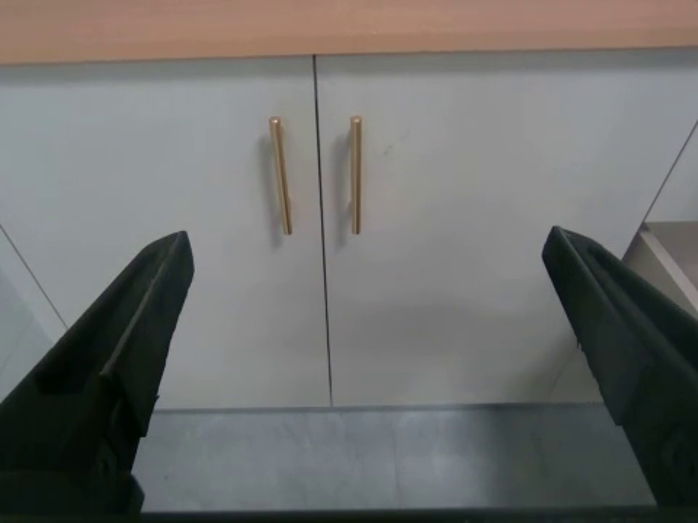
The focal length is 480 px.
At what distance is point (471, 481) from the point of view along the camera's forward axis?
91.0 centimetres

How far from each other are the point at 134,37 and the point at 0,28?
0.122 metres

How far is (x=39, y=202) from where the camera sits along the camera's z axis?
0.531 m

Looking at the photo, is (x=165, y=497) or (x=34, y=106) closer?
(x=34, y=106)

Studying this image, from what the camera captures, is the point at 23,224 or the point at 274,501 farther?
the point at 274,501

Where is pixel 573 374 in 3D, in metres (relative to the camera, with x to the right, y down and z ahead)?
(0.400, 0.201, 0.852)

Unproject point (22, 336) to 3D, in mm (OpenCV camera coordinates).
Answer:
(-459, 105, 648)

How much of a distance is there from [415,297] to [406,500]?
0.432 metres

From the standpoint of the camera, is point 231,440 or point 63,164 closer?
point 63,164

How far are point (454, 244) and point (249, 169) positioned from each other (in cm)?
27.8

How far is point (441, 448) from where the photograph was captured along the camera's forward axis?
95.5 centimetres

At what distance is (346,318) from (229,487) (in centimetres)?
44.7

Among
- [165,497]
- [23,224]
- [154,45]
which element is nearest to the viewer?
[154,45]

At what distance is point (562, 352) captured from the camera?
0.813 meters

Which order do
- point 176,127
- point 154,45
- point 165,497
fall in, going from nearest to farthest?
point 154,45
point 176,127
point 165,497

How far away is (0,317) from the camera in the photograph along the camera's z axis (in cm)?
60.6

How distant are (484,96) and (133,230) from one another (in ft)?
1.405

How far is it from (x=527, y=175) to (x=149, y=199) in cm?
43.5

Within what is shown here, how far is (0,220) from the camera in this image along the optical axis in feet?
1.781

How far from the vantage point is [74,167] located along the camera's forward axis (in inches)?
19.83

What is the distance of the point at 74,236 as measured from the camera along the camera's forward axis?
0.569 m

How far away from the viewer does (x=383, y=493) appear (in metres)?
0.892

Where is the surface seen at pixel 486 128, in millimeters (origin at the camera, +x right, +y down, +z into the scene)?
(144, -140, 504)
